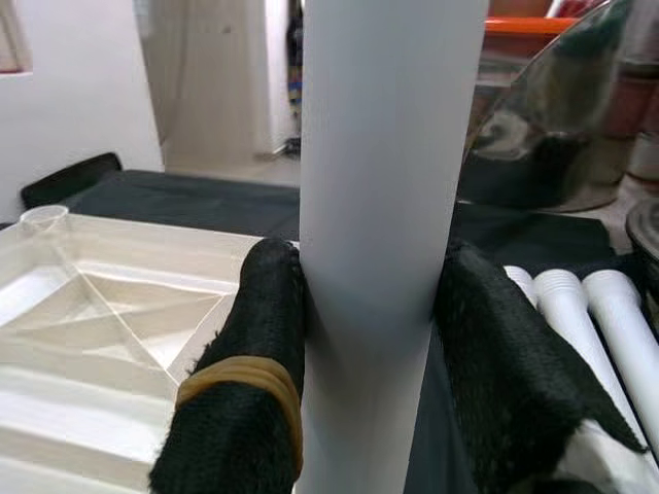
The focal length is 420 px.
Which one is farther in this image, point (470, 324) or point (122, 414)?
point (122, 414)

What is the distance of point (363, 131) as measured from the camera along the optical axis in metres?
0.067

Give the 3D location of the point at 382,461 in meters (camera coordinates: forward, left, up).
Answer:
(0.098, -0.011, -0.052)

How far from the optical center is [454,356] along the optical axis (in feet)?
0.248

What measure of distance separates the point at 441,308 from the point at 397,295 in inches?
0.46

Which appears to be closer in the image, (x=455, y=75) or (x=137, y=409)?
(x=455, y=75)

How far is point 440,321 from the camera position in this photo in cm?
8.5

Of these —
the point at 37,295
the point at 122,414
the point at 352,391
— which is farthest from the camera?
the point at 37,295

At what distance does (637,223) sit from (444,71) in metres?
0.473

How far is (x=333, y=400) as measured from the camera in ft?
0.298

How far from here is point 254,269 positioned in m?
0.080

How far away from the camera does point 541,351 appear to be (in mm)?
60

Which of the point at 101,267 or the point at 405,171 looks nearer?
the point at 405,171

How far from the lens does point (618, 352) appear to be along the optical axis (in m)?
0.333

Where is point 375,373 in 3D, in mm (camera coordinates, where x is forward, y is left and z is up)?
(86, -8, -27)

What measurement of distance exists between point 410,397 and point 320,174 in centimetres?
5.6

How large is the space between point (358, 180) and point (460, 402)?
42 millimetres

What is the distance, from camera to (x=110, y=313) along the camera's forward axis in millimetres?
381

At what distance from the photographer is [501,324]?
65 millimetres

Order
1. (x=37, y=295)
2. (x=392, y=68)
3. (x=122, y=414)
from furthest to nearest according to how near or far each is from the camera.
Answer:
1. (x=37, y=295)
2. (x=122, y=414)
3. (x=392, y=68)

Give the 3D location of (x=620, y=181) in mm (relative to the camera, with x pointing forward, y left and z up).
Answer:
(644, -439, 96)

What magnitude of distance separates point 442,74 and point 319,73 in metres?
0.020

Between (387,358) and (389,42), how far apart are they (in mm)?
59
